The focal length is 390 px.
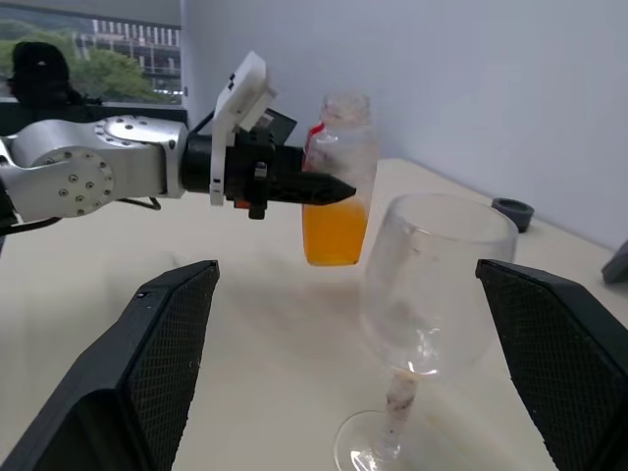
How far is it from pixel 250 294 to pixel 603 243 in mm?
558

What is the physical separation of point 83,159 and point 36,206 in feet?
0.16

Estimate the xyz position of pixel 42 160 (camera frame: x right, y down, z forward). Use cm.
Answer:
(-18.6, -5.3, 26.5)

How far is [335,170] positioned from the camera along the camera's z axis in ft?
1.07

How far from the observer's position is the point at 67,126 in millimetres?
285

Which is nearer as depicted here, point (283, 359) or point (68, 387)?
point (68, 387)

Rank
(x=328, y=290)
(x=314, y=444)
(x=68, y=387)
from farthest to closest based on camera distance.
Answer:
(x=328, y=290) → (x=314, y=444) → (x=68, y=387)

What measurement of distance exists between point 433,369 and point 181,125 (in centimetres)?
26.7

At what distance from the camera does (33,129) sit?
0.910 ft

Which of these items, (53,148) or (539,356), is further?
(53,148)

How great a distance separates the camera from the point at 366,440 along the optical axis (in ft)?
0.85

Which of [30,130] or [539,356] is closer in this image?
[539,356]

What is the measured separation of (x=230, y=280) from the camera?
0.41m

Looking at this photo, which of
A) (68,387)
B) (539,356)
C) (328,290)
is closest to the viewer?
(68,387)

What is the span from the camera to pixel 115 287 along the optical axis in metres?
0.38

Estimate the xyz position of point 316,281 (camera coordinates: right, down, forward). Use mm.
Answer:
(7, 49, 425)

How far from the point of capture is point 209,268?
0.10 metres

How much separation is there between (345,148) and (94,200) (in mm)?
200

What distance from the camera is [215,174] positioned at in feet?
1.00

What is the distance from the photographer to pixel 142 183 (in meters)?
0.31

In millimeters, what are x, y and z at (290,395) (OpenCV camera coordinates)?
(-14, 119, 288)

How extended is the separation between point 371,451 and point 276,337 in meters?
0.12

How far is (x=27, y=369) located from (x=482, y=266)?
328mm
